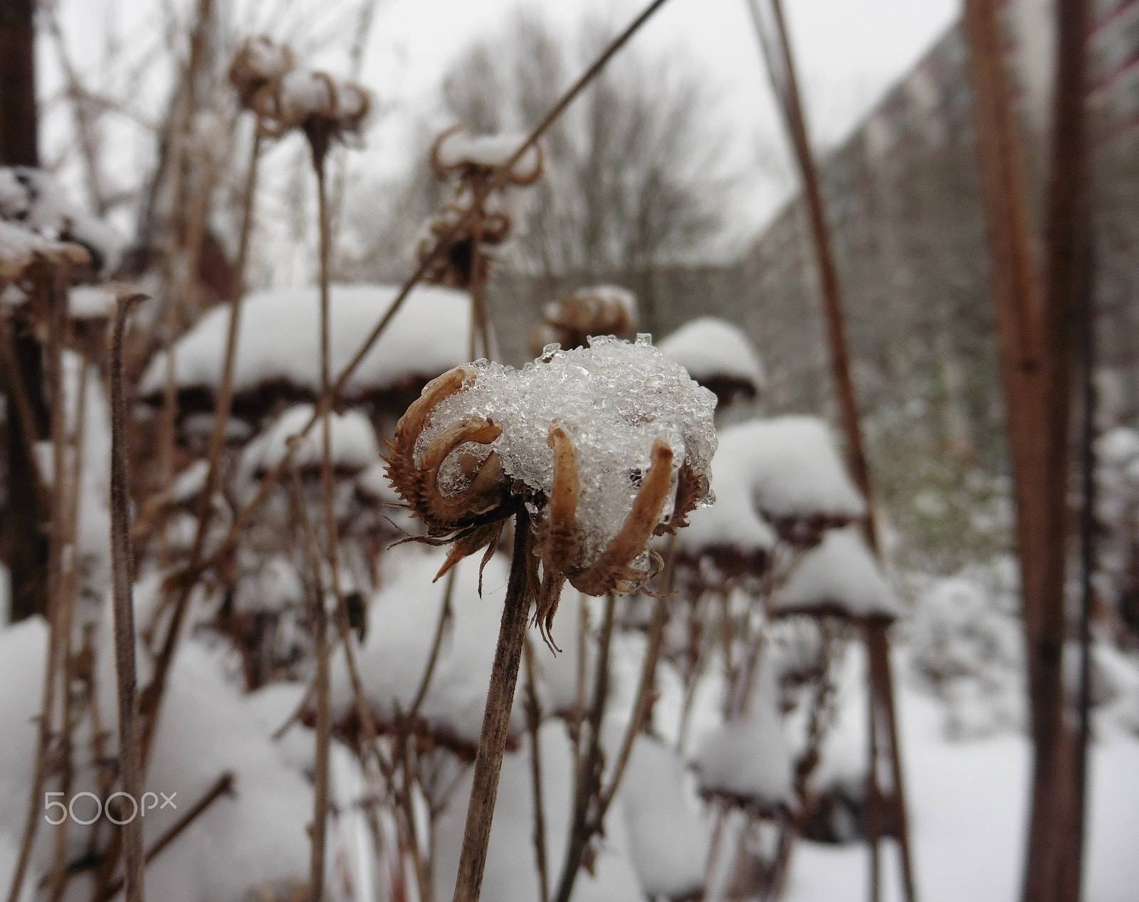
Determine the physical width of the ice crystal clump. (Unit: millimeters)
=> 30mm
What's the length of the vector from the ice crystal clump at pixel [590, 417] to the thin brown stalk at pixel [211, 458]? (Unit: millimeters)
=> 115mm
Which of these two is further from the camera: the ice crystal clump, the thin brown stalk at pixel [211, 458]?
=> the thin brown stalk
